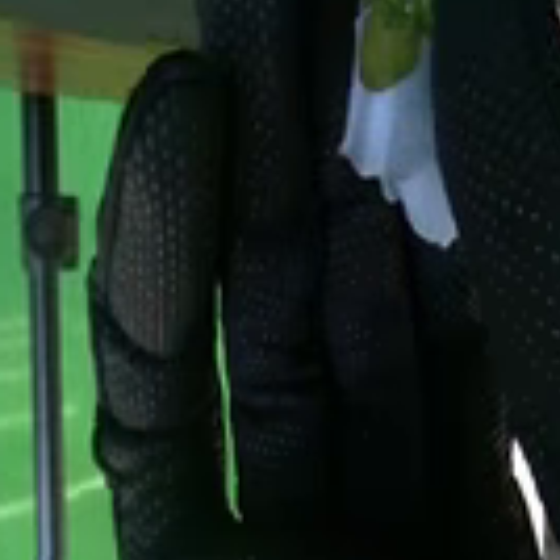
* **the surface at (43,131)–the surface at (35,315) distance (inches):** 2.9
* **depth of the surface at (35,106) (inches):** 14.1
* **distance camera to the surface at (43,131) (inches):** 14.2
